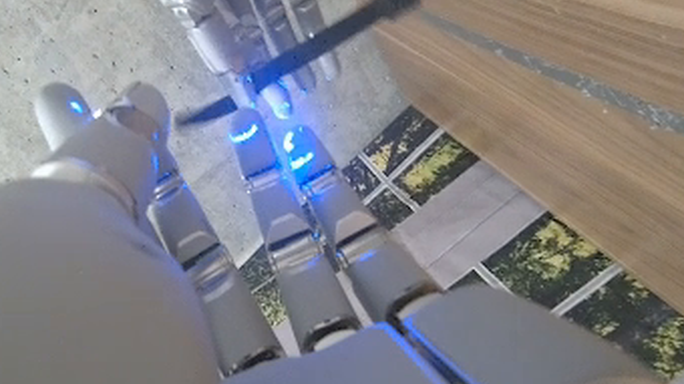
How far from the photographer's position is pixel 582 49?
1.303 feet

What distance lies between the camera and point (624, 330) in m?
0.540

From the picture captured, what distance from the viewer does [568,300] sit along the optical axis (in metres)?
0.586

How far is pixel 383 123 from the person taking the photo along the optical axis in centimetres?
96.4

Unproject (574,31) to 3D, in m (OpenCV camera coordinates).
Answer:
(0.164, -0.106, 0.393)

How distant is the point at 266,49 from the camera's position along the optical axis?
0.333 metres

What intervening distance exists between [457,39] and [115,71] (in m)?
0.528

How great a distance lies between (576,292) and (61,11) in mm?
801

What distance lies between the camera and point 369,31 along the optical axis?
0.863 m

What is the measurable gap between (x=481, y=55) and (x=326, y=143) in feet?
1.413

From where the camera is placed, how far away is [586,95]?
431mm

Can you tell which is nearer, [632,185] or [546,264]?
[632,185]

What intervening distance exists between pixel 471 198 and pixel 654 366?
0.308 m

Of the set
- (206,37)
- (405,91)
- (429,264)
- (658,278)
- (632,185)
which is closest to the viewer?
(206,37)

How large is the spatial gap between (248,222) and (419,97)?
0.388 m

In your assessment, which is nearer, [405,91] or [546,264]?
[546,264]

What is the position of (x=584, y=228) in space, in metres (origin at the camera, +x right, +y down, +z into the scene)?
(0.273, 0.044, 0.595)

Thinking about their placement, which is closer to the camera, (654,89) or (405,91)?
(654,89)

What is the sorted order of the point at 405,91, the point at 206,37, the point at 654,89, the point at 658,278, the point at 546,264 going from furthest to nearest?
the point at 405,91 → the point at 546,264 → the point at 658,278 → the point at 654,89 → the point at 206,37

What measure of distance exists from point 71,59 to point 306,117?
42.5 centimetres

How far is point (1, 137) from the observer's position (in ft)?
2.271

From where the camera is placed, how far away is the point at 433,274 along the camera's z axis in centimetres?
69.5

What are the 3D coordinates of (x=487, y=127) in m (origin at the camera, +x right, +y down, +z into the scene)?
(0.182, -0.073, 0.660)
